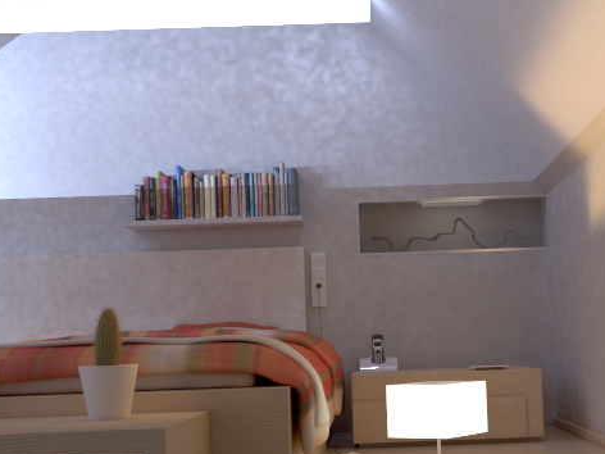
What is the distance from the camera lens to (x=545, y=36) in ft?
13.4

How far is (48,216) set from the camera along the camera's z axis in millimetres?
6210

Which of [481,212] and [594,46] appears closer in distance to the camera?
[594,46]

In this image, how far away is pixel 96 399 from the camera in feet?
9.11

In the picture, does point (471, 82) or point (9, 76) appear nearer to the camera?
point (471, 82)

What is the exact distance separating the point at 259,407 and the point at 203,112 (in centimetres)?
340

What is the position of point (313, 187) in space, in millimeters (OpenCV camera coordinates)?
(61, -208, 6137)

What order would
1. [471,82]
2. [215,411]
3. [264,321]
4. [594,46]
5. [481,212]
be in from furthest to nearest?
[481,212], [264,321], [471,82], [594,46], [215,411]

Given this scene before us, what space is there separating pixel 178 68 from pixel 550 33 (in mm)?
2714

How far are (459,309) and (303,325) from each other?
840 mm

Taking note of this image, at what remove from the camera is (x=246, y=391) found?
3029 millimetres

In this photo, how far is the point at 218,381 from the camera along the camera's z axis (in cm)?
317

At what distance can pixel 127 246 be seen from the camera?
20.2ft

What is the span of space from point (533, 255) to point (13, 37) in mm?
3033

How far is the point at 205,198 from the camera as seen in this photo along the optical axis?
5.97 metres

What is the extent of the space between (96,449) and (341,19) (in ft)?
13.7

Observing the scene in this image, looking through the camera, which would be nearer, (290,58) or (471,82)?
(471,82)

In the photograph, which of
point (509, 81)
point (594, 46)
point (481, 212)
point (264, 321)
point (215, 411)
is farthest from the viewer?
point (481, 212)

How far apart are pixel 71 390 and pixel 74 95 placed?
3.34 metres

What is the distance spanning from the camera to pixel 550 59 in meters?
4.24

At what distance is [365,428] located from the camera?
199 inches

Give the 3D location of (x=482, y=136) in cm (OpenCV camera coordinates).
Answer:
(97, -49, 611)

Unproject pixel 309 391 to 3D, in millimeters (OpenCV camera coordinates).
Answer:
(20, 453, 3113)
